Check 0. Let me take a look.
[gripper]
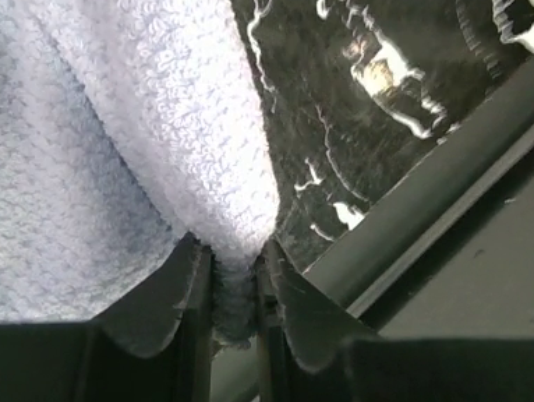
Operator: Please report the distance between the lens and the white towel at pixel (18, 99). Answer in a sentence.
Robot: It's roughly 13.5 cm from the lens.
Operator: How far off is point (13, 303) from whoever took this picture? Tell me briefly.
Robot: Around 15.0 cm.
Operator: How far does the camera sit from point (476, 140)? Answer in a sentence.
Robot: It's roughly 21.9 cm from the lens.
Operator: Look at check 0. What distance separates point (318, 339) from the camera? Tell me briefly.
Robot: Roughly 7.7 cm.
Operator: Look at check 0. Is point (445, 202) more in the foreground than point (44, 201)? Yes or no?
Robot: No
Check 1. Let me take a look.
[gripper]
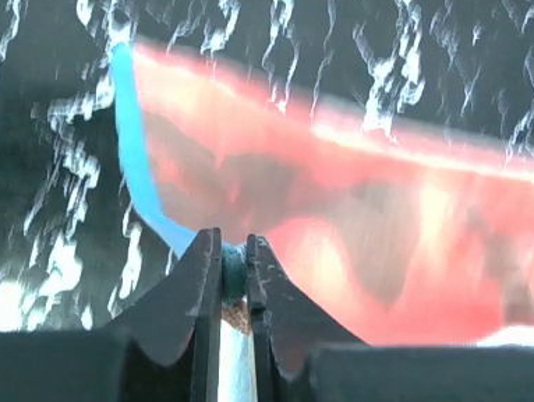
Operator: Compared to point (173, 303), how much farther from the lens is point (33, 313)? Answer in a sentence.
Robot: Depth difference is 32.4 cm.
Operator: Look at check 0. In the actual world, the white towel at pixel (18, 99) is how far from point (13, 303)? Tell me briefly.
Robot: 5.7 cm
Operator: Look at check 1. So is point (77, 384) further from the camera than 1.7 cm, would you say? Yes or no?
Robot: Yes
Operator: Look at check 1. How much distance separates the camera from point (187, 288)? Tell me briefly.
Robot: About 10.3 cm from the camera.
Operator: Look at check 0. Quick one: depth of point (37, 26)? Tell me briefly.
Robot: 12.8 cm or so.
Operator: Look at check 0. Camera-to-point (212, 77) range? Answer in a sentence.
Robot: It's about 12.0 cm away.
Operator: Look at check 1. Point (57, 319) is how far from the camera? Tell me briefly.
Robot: 42.1 cm or so.
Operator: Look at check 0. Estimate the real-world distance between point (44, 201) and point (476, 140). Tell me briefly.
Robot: Somewhere around 16.4 cm.
